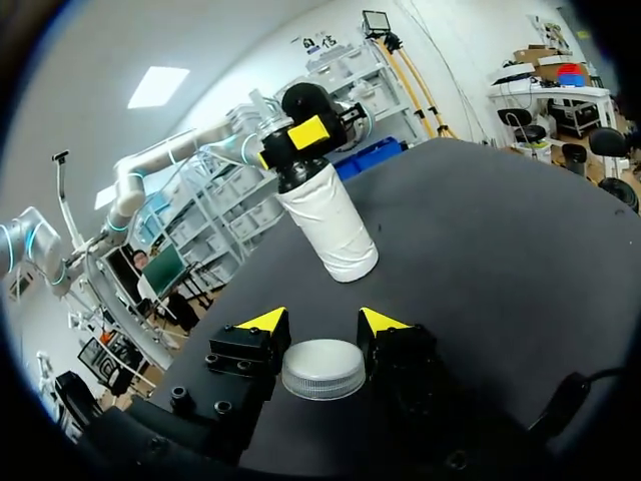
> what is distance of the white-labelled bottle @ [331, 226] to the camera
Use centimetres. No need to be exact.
approximately 20 centimetres
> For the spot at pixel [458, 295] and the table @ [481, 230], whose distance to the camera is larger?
the table @ [481, 230]
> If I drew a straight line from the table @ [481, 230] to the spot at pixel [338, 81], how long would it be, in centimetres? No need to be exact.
approximately 188 centimetres
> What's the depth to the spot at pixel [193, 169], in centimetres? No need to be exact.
approximately 230 centimetres
